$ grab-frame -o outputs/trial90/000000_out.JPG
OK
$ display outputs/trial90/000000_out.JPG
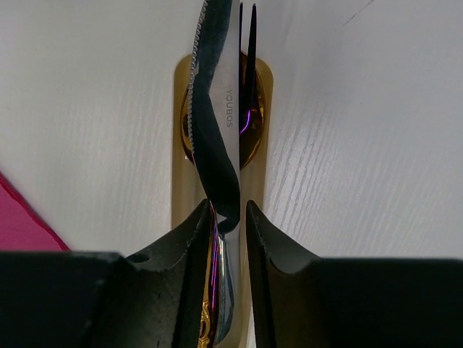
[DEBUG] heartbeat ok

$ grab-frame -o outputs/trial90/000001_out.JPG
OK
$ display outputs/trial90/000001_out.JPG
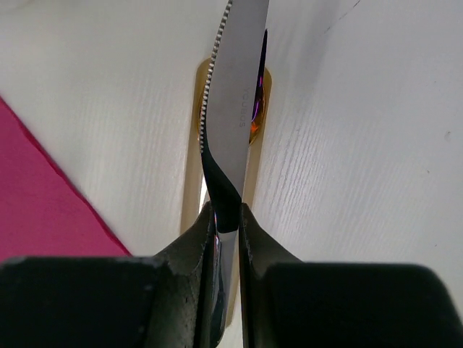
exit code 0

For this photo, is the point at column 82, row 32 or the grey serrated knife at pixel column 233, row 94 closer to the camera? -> The grey serrated knife at pixel column 233, row 94.
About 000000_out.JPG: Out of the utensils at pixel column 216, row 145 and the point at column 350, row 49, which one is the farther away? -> The point at column 350, row 49.
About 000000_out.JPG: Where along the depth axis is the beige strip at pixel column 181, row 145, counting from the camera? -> Roughly 16.0 centimetres.
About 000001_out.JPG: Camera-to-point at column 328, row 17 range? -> Roughly 17.8 centimetres.
